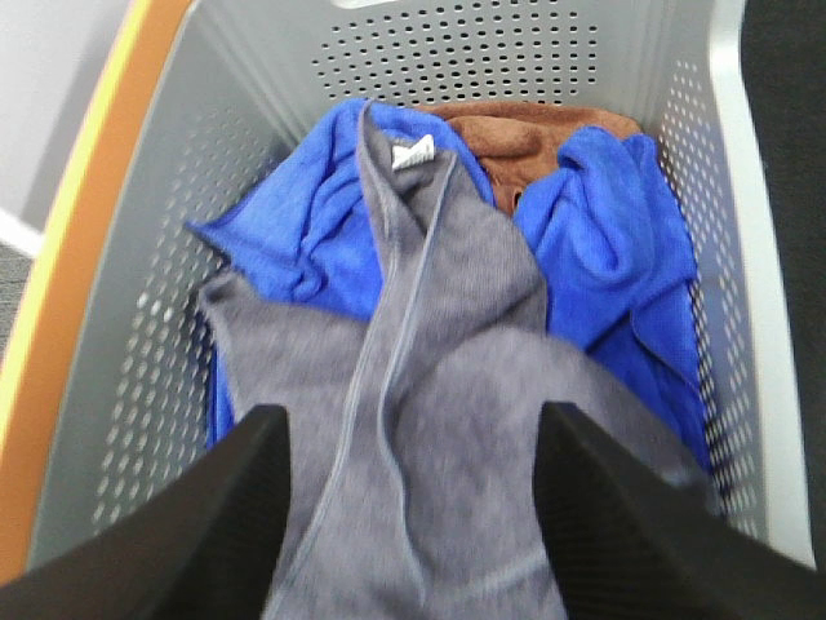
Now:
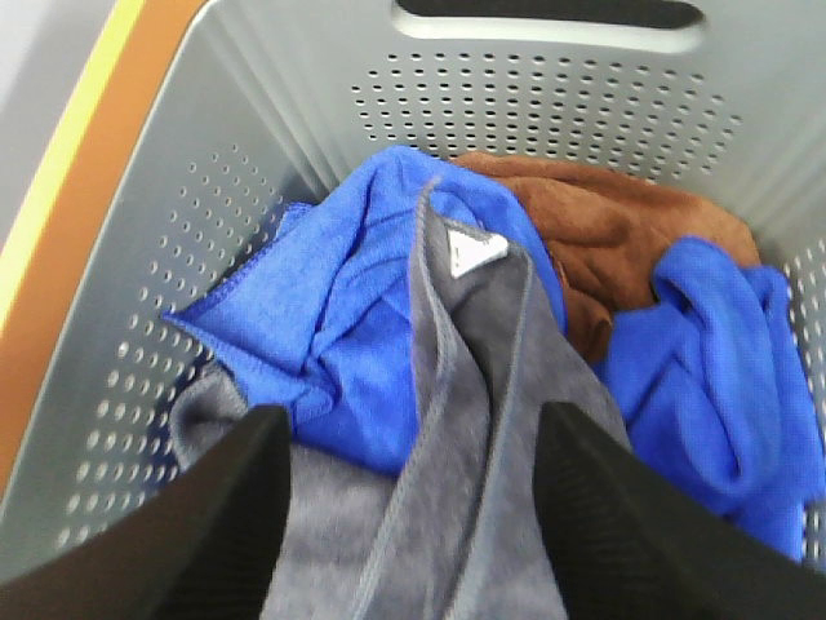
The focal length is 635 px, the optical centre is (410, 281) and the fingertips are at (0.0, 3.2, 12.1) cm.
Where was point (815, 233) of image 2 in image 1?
[665, 98]
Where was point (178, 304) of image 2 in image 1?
[197, 220]
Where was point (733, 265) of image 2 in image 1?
[612, 136]
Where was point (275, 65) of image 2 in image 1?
[251, 46]
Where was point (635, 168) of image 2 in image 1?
[542, 95]
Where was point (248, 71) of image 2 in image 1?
[232, 52]
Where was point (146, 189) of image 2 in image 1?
[163, 129]
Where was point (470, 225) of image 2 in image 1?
[409, 141]
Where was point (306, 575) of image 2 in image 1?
[310, 396]
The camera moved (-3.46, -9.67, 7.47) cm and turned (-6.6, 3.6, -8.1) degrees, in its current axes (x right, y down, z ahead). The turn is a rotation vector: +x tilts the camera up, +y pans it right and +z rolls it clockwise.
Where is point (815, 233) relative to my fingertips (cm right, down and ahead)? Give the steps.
In image 1: (665, 98)
Lens distortion: small
Corrected for the turn = (665, 98) rotated by (6.6, -3.6, 8.1) degrees = (657, 58)
Parallax in y = 58 − 233 = -175 px
Pixels from centre = 58 − 281 = -223 px
Depth = (focal length × move down − pixels from centre × move ahead) / parallax = (635 × (-9.67) − (-223) × 7.47) / (-175) = (-6140.45 − (-1665.81)) / (-175) = -4474.64 / (-175) = 25.6 cm
Right of the camera ≈ 16.1 cm
Down from the camera ≈ -1.9 cm
From the fingertips = (right, down, depth) − fingertips = (16.1, -1.9, 25.6) − (0.0, 3.2, 12.1) = (16.1, -5.1, 13.5) cm
Between the fingers? no
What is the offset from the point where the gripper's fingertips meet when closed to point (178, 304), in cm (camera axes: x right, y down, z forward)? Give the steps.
In image 1: (197, 220)
Lens distortion: small
Corrected for the turn = (197, 220) rotated by (6.6, -3.6, 8.1) degrees = (163, 109)
Parallax in y = 109 − 304 = -195 px
Pixels from centre = 109 − 281 = -172 px
Depth = (focal length × move down − pixels from centre × move ahead) / parallax = (635 × (-9.67) − (-172) × 7.47) / (-195) = (-6140.45 − (-1284.84)) / (-195) = -4855.61 / (-195) = 24.9 cm
Right of the camera = (x − centre x) × depth / focal length = (178 − 410) × 24.9 / 635 = -9.1 cm
Down from the camera = (y − centre y) × depth / focal length = (304 − 281) × 24.9 / 635 = 0.9 cm
From the fingertips = (right, down, depth) − fingertips = (-9.1, 0.9, 24.9) − (0.0, 3.2, 12.1) = (-9.1, -2.3, 12.8) cm
Between the fingers? no
